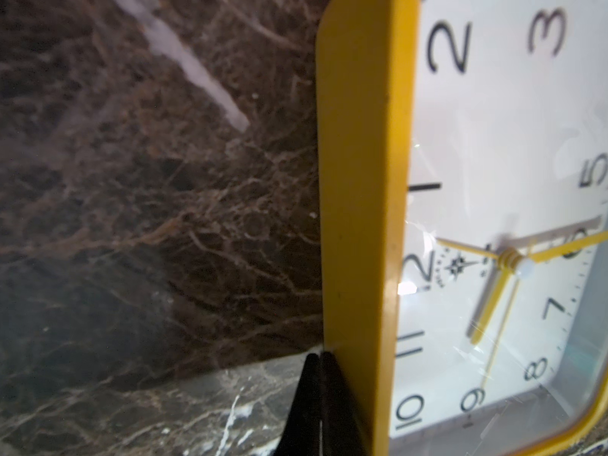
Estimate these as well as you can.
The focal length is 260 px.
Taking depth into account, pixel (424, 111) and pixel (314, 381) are 7.7cm apart.
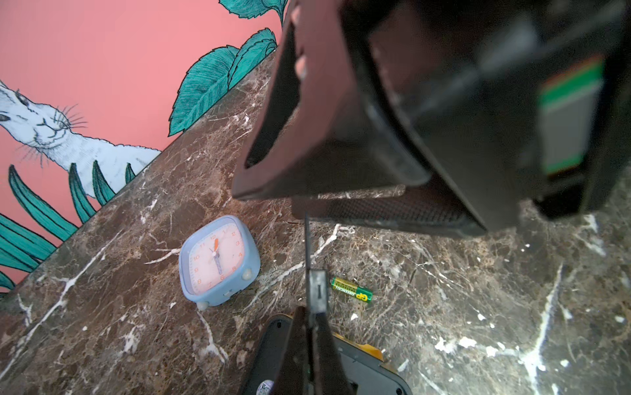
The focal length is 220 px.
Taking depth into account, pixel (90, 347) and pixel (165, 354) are 11.9cm apart.
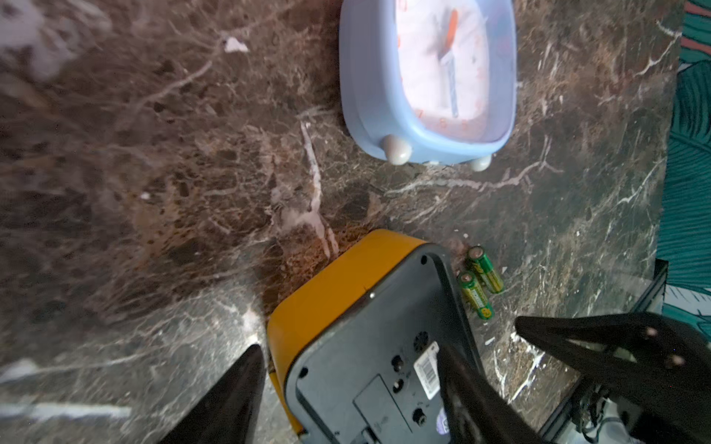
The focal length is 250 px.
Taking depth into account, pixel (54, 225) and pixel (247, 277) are 7.1cm apart.
